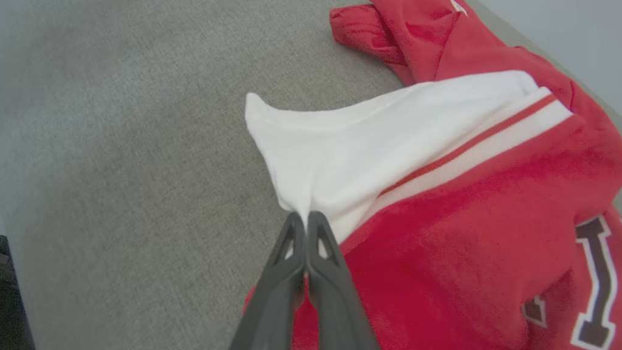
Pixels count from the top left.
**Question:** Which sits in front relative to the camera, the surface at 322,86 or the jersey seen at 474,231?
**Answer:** The jersey seen at 474,231.

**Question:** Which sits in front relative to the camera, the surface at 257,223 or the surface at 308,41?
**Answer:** The surface at 257,223.

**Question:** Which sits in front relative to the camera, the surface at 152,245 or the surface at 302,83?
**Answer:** The surface at 152,245.

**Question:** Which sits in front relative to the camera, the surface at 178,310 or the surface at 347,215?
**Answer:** The surface at 347,215.

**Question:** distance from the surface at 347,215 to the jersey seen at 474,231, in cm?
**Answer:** 5 cm.

